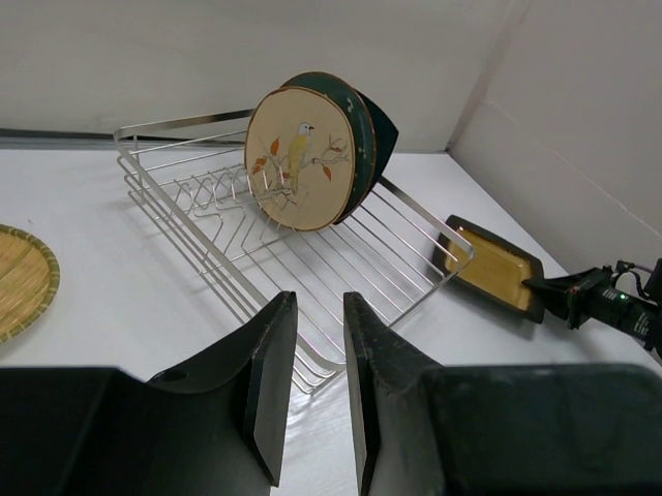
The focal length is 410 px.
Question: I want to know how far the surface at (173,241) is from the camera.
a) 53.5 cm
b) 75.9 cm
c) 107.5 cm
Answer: a

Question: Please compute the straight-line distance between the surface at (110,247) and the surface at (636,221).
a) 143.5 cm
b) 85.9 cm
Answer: b

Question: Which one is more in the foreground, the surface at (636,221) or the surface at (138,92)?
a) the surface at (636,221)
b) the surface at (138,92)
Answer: b

